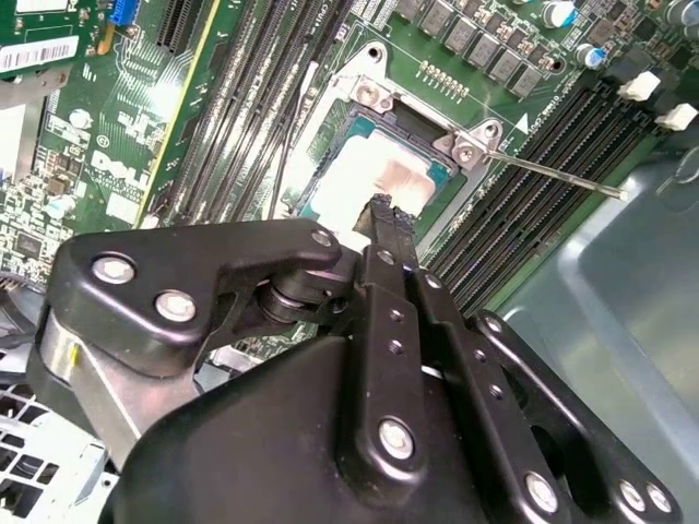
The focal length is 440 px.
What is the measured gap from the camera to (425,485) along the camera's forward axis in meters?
0.065

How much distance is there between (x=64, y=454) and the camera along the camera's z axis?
236mm

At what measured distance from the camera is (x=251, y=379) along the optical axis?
0.069 m

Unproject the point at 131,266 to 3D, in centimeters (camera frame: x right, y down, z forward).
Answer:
(-3.6, 0.1, 7.2)

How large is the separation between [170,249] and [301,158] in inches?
4.39

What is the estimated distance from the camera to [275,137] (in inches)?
7.04

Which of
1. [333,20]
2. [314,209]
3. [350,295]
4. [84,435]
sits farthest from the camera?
[84,435]

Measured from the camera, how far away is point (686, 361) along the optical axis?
132mm

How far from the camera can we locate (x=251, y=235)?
0.327ft

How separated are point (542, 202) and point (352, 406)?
157 mm

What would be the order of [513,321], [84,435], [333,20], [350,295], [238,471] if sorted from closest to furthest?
[238,471], [350,295], [333,20], [513,321], [84,435]

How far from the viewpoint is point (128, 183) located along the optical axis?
19.4 cm

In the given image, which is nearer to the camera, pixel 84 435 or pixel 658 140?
pixel 658 140

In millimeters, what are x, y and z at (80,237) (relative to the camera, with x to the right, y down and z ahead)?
(-45, -4, 72)

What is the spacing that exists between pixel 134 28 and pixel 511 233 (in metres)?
0.175

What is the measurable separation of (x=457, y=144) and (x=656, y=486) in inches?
5.08

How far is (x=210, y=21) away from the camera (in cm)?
13.0

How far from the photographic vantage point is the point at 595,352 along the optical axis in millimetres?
163

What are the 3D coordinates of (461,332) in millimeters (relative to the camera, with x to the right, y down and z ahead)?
(26, 17, 101)

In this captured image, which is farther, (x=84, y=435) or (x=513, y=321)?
(x=84, y=435)

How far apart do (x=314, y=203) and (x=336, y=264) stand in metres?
0.077

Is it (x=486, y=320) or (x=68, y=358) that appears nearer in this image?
(x=68, y=358)

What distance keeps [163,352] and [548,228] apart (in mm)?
180
